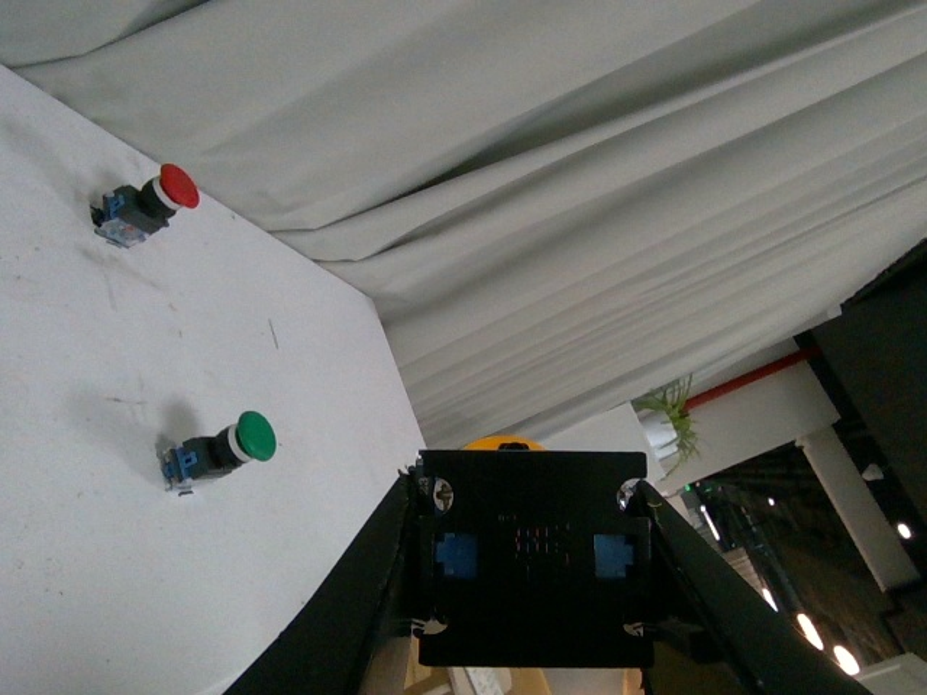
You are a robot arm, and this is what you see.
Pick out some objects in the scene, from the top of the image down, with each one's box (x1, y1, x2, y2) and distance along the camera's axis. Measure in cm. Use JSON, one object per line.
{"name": "white curtain", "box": [0, 0, 927, 446], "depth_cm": 86.2}
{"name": "green push button", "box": [236, 411, 277, 460], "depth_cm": 40.7}

